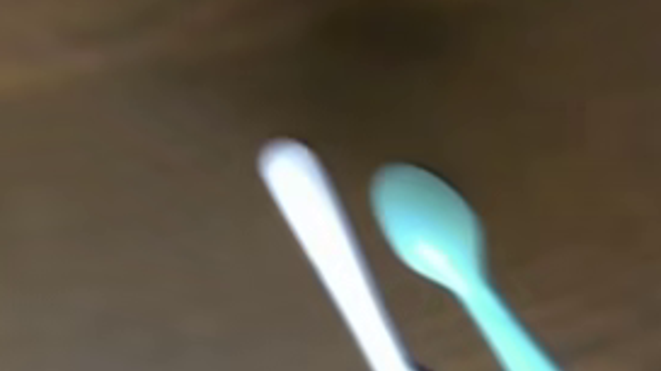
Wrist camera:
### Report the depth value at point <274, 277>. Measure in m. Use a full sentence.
Relative to the camera, point <274, 277> sits at a depth of 0.317 m.

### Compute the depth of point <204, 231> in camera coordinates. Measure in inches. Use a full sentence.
Point <204, 231> has a depth from the camera of 12.6 in.

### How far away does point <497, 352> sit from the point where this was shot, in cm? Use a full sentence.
The range from the camera to point <497, 352> is 31.4 cm.

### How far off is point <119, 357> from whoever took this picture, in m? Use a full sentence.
In this image, the depth of point <119, 357> is roughly 0.307 m.

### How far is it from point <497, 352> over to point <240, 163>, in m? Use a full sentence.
A straight line from point <497, 352> to point <240, 163> would be 0.126 m long.

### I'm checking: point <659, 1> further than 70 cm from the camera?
No.

